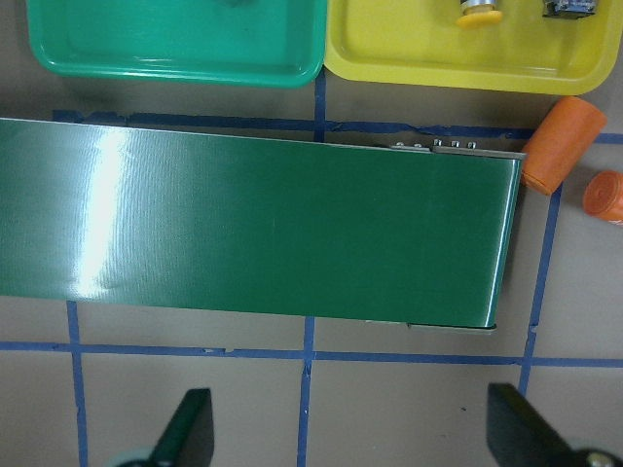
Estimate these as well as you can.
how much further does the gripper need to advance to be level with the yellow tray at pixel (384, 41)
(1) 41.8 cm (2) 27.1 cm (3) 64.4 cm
(2)
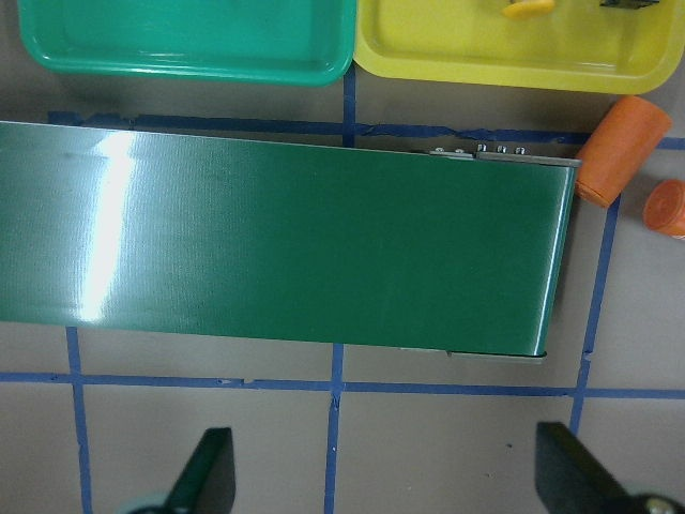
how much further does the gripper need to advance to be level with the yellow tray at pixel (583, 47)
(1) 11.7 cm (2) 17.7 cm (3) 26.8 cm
(3)
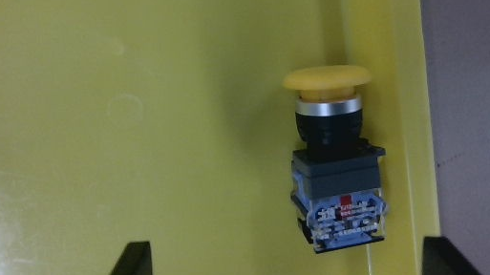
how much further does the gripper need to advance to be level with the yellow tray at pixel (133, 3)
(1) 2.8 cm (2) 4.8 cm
(2)
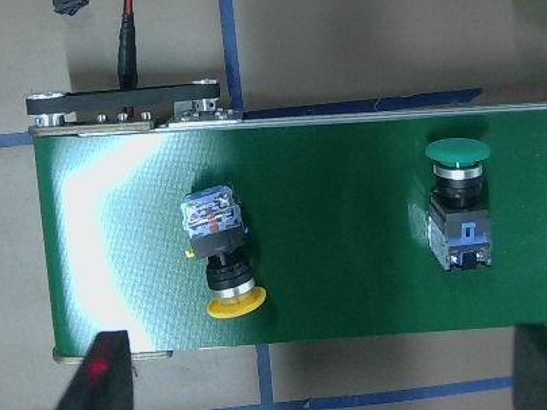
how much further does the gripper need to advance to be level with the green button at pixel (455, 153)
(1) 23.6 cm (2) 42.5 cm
(1)
